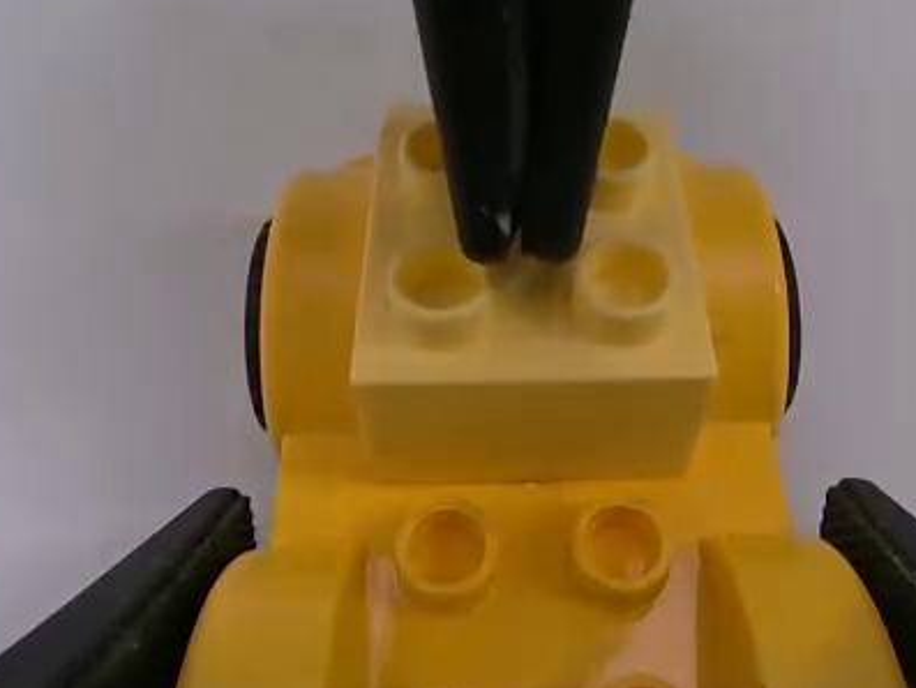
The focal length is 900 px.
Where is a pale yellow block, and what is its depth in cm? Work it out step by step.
Pixel: (534, 395)
Endpoints: (361, 301), (704, 301)
Size in the image = 704 − 361 = 343 px
Real size ≈ 3.1 cm
Distance = focal length × real size / size in the image = 900 × 3.1 / 343 = 8.1 cm
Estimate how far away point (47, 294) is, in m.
0.130
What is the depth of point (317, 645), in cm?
6.8
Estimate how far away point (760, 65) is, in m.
0.170
